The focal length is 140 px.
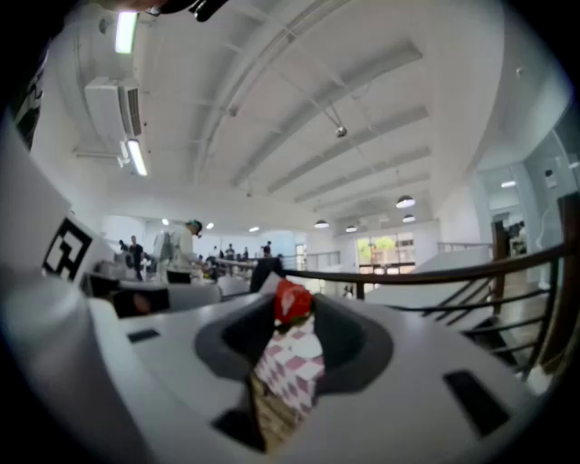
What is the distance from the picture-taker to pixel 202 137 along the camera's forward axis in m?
2.195

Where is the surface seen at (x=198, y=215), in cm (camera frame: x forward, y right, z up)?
(385.0, -307.7, 44.8)

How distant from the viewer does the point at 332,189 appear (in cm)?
475.6

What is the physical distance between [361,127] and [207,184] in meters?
4.764

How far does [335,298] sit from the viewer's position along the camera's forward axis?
94 mm

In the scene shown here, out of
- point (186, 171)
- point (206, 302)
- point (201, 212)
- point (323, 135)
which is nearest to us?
point (206, 302)

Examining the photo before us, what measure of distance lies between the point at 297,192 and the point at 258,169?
2036 millimetres

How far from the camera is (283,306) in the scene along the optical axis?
9.9 cm

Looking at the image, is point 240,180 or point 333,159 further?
point 240,180

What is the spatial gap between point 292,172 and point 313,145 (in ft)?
4.291

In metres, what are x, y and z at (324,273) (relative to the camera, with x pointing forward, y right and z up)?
(1.073, 0.258, -0.363)

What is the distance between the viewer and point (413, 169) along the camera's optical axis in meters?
3.250

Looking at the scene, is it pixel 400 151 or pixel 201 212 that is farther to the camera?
pixel 201 212

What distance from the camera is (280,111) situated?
2.109m

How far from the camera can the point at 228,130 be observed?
2.326 metres

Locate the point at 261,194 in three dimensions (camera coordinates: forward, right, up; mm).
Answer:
(5052, -1230, 1336)

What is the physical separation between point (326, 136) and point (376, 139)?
119.8 centimetres

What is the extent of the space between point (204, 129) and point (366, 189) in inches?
211.86

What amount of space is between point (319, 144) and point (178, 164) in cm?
386.8

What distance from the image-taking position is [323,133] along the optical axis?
270.5 cm

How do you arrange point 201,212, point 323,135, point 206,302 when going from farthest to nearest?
point 201,212
point 323,135
point 206,302

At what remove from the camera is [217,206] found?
4212 millimetres
